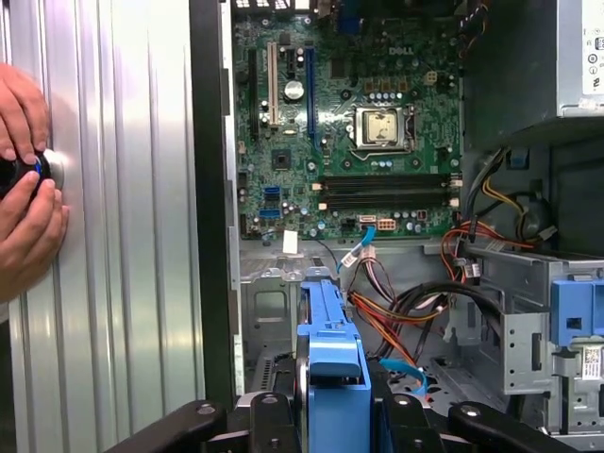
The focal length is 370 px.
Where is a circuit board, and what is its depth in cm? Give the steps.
Location: (346, 126)
Opposite edges: (347, 34), (347, 237)
Apparent span = 237 - 34 = 203 px
Actual span ~ 21.9 cm
Distance from the camera = focal length * actual span / apparent span = 370 * 21.9 / 203 = 39.9 cm
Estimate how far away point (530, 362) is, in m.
0.27
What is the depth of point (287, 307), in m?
0.43
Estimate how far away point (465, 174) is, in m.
0.42
